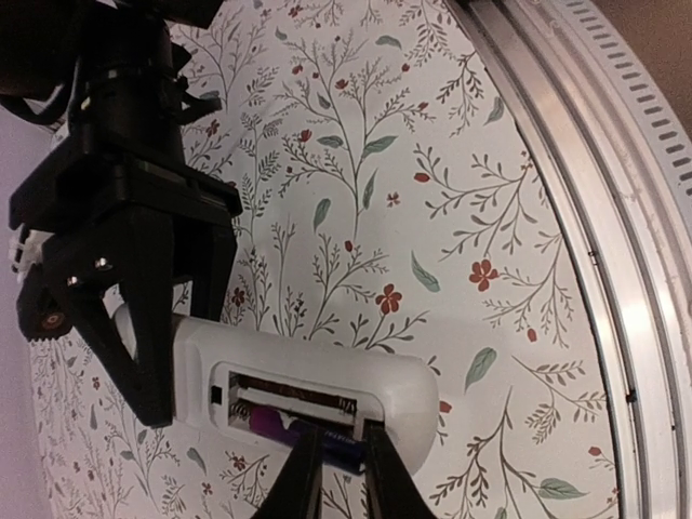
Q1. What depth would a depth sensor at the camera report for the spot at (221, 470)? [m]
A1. 0.258

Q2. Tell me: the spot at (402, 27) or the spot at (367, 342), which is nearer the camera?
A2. spot at (367, 342)

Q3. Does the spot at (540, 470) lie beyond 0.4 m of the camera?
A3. No.

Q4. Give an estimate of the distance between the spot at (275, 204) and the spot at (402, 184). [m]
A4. 0.104

